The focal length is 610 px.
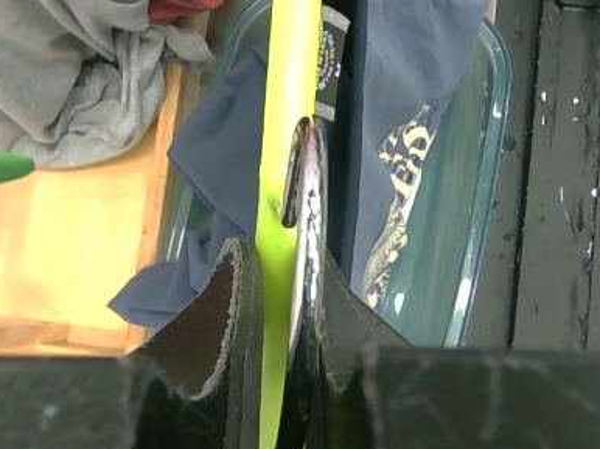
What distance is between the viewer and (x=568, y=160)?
1.812 feet

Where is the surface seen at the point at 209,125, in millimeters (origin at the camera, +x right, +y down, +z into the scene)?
(-77, -84, 510)

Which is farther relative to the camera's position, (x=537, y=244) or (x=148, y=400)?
(x=537, y=244)

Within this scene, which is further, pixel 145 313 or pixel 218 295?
pixel 145 313

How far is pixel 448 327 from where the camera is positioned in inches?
21.43

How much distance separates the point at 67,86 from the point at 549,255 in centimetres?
45.8

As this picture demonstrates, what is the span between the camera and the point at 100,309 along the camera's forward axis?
0.60 m

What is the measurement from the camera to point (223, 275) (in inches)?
4.61

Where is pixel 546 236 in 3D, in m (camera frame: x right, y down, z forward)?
(0.219, 0.011, 0.547)

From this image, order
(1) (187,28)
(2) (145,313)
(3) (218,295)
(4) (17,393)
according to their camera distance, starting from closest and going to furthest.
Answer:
(4) (17,393)
(3) (218,295)
(2) (145,313)
(1) (187,28)

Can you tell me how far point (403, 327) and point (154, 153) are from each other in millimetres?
275

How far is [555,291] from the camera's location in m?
0.54

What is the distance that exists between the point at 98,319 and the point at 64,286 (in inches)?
1.95

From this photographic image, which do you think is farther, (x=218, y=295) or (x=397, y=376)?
(x=218, y=295)

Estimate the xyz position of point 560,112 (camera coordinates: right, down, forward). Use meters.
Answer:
(0.241, -0.104, 0.560)

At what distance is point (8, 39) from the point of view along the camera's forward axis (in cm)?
45.1

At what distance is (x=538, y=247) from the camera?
546mm

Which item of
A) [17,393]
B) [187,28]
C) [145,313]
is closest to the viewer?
[17,393]

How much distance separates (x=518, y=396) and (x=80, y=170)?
634 millimetres

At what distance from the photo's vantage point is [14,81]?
0.48 meters

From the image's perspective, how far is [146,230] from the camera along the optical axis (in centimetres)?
55.3

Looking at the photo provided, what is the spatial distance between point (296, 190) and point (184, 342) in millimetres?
60

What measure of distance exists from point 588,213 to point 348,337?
52.0 cm
